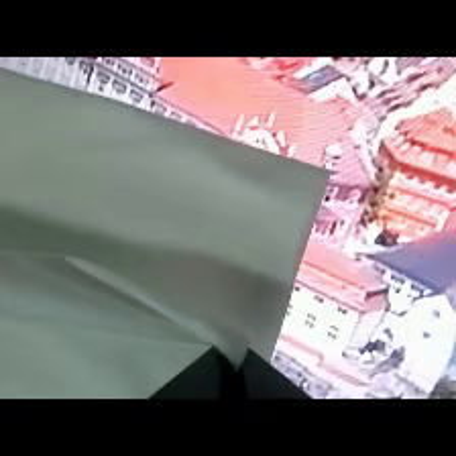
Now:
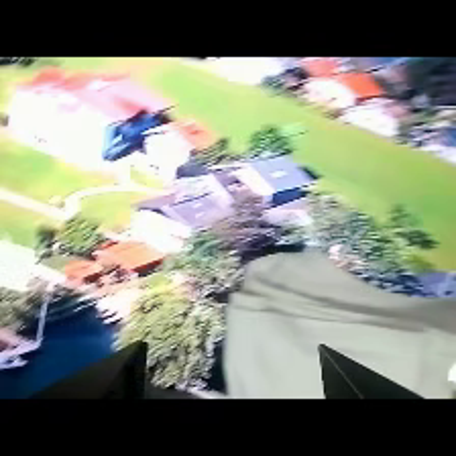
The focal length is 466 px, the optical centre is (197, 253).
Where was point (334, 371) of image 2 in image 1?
on the gripper
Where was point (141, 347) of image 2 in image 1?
on the gripper
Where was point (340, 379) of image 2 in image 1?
on the gripper
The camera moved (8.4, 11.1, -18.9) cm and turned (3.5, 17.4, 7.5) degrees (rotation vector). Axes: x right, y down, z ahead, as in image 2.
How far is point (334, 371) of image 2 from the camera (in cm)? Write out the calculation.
In image 1: it moves with the camera, so can't triangulate
Estimated depth: about 16.8 cm
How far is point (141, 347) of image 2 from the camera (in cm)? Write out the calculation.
In image 1: it moves with the camera, so can't triangulate
Estimated depth: about 18.7 cm
